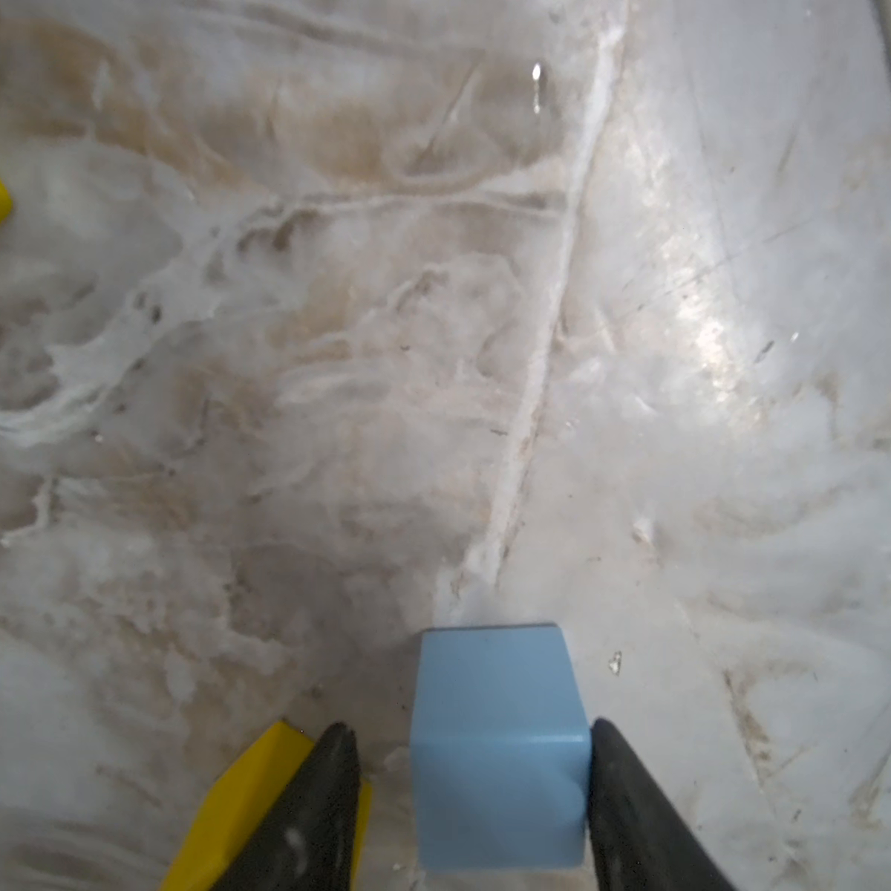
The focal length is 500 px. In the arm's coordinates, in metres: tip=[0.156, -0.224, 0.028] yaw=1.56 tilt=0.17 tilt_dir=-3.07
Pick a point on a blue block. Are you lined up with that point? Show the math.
Blue block: at (499, 716)
Going straight down, the gripper lands at: (474, 741)
Gap right in the image ~ 0.005 m
Gap up in the image ~ 0.011 m
Image right, in the arm's axes = (cos(yaw), sin(yaw)) = (cos(1.56), sin(1.56)) = (0.011, 1.000)
Image up, in the arm's axes = (-sin(yaw), cos(yaw)) = (-1.000, 0.011)
Move = gap right * image right + gap up * image up = 0.005 * (0.011, 1.000) + 0.011 * (-1.000, 0.011) = (-0.011, 0.005) m
Target = tip + move = (0.156, -0.224) + (-0.011, 0.005) = (0.145, -0.219) m
Distance to move = sqrt((-0.011)**2 + 0.005**2) = 0.012 m
Lined up (within 0.02 m)? 0.012 < 0.02, so yes
